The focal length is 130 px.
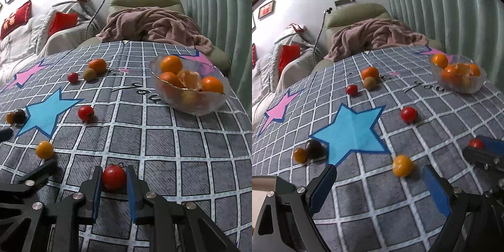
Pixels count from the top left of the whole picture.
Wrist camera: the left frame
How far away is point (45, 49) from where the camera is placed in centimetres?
73.9

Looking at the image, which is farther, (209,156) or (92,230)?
(209,156)

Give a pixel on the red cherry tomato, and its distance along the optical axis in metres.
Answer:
(114, 176), 0.105 metres

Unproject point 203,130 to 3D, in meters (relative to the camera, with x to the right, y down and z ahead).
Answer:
(0.103, 0.004, 0.157)

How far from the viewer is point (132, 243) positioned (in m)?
0.081

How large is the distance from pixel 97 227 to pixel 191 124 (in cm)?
16.3

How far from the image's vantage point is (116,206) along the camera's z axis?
0.345 feet

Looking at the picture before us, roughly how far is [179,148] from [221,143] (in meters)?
0.065

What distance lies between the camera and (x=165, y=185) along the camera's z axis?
0.382 feet

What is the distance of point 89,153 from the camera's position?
5.64 inches

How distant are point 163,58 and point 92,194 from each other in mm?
216

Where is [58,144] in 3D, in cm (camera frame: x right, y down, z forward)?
(-8.6, 2.3, 15.4)

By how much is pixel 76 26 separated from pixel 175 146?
138.4 cm

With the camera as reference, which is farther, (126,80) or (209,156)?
(126,80)

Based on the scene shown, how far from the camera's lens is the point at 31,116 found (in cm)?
19.8

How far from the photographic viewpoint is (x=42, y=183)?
9.8cm

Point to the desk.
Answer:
(192, 140)

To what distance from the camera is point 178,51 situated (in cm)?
37.0

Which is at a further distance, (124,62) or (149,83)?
(124,62)
